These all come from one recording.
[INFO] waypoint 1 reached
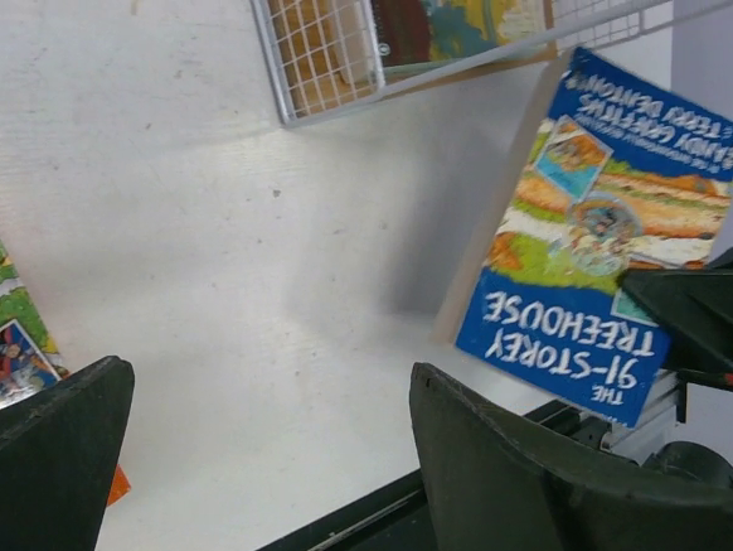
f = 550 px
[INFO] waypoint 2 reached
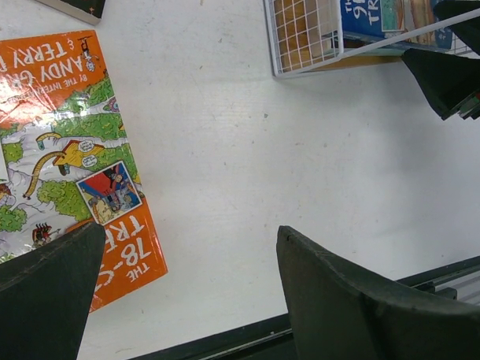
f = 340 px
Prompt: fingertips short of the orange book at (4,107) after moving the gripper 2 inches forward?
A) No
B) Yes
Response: B

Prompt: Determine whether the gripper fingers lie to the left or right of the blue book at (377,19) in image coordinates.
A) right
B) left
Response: B

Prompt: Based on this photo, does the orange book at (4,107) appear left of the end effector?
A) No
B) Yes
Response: B

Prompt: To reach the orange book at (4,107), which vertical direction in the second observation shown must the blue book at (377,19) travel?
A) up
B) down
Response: B

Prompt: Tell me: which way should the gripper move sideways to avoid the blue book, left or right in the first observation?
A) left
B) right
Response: A

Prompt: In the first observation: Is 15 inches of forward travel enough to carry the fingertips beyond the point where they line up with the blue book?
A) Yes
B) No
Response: A

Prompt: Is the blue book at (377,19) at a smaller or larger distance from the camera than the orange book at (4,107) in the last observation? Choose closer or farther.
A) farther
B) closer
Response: A

